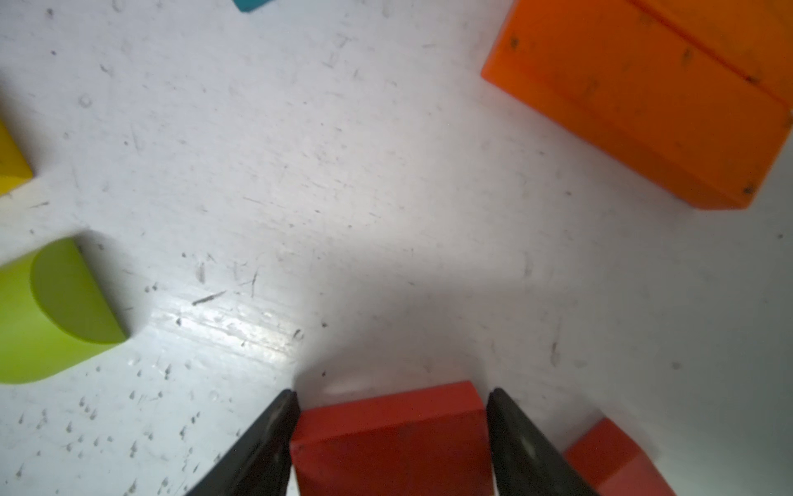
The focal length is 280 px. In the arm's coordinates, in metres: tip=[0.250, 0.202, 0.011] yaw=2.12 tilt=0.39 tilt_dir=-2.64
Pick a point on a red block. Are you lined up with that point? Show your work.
Red block: at (390, 438)
Going straight down, the gripper lands at: (395, 404)
Error right in the image ≈ -0.002 m
Error up in the image ≈ -0.001 m
Image right, in the arm's axes = (cos(yaw), sin(yaw)) = (cos(2.12), sin(2.12)) = (-0.522, 0.853)
Image up, in the arm's axes = (-sin(yaw), cos(yaw)) = (-0.853, -0.522)
Move = error right * image right + error up * image up = -0.002 * (-0.522, 0.853) + (-0.001) * (-0.853, -0.522) = (0.002, -0.001) m
Target = tip + move = (0.250, 0.202) + (0.002, -0.001) = (0.252, 0.201) m
Distance to move = sqrt(0.002^2 + (-0.001)^2) = 0.002 m
Lined up (within 0.02 m)? 0.002 < 0.02, so yes
